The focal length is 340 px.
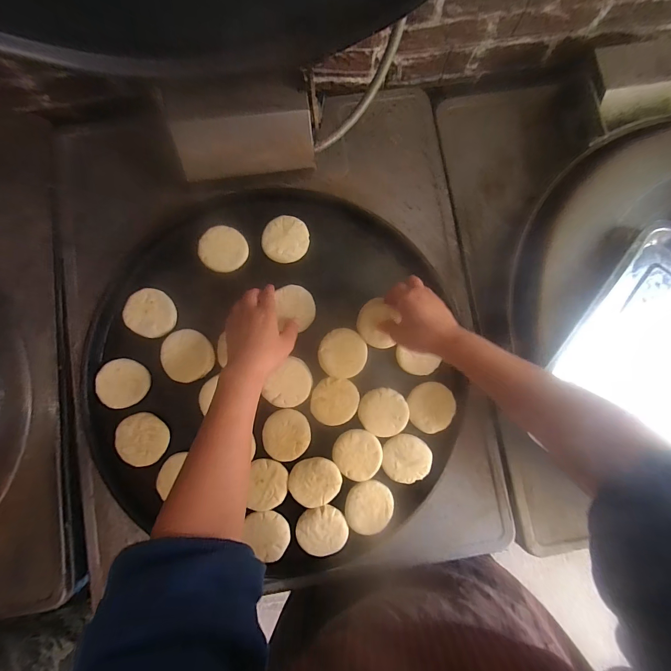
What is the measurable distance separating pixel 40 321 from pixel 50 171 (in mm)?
252

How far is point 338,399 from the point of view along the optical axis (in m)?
0.487

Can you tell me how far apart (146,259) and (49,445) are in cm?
31.2

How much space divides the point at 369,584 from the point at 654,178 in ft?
2.293

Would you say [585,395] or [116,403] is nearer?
[585,395]

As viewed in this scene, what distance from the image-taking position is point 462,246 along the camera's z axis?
0.574 metres

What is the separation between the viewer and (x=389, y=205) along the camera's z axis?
564 mm

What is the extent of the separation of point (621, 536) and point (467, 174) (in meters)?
0.534

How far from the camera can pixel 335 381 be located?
49.3 centimetres

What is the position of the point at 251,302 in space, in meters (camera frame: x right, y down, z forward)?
(-0.112, -0.044, 0.453)

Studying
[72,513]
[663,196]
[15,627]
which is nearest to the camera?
[663,196]

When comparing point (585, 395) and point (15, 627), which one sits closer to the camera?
point (585, 395)

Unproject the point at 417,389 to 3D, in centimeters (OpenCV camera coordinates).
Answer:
(12.2, 8.0, 50.3)

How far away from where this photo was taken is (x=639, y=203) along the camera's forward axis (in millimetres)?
452

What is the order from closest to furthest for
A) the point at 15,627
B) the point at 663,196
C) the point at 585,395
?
the point at 585,395, the point at 663,196, the point at 15,627

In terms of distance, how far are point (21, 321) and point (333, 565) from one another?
0.598 metres

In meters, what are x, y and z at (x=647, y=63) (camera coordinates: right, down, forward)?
(0.459, -0.400, 0.498)

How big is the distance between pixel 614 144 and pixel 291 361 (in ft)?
1.827

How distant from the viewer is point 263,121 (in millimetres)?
490

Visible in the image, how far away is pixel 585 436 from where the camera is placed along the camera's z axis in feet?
0.986

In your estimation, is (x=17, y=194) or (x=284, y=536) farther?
(x=17, y=194)

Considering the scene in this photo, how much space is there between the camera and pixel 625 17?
53.6 cm

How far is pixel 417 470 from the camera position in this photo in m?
0.483
